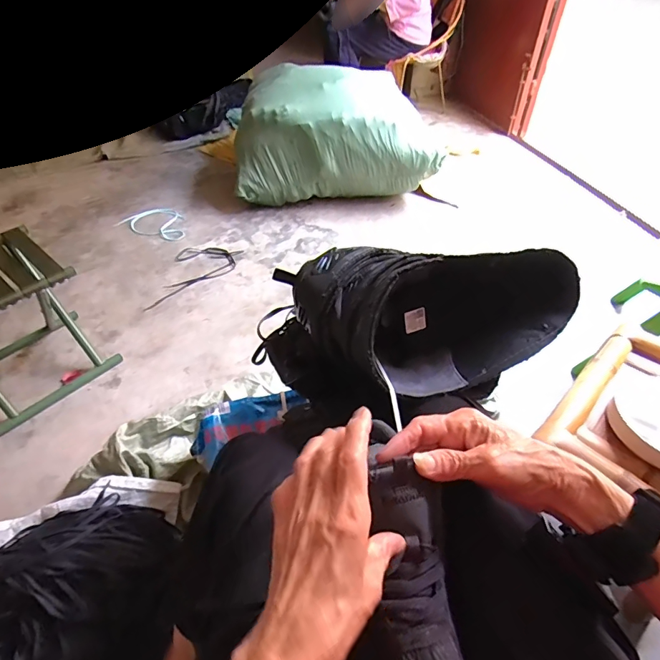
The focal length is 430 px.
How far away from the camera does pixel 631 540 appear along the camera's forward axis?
0.950 ft

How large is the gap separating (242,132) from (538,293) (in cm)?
134.8

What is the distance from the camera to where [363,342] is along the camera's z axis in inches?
17.01

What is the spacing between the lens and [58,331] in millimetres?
1169

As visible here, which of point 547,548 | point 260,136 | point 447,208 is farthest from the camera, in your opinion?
point 447,208

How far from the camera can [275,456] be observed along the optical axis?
42.2 centimetres

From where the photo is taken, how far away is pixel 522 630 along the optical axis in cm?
32.1

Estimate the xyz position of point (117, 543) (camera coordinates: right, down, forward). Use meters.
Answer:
(-0.338, 0.341, 0.682)

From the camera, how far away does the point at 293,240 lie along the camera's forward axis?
1.524 metres

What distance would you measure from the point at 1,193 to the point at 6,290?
1.288 m

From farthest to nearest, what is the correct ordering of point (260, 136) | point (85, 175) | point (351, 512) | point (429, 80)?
point (429, 80), point (85, 175), point (260, 136), point (351, 512)

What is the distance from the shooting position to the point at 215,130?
2.270 m

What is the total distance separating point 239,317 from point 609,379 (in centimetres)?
90.5

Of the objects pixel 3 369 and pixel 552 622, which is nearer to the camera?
pixel 552 622

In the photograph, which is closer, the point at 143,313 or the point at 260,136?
the point at 143,313

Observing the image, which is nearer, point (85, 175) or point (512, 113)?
point (85, 175)

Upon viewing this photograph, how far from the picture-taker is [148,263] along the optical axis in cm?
141.9

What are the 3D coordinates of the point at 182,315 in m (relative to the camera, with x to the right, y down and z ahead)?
(-0.427, -0.042, 1.235)

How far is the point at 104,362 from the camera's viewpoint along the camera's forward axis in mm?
1093

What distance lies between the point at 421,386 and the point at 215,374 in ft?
2.426

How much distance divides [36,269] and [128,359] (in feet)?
1.015

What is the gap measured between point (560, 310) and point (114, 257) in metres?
1.412

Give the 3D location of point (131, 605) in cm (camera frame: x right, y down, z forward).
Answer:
(-30.0, 41.6, 64.7)
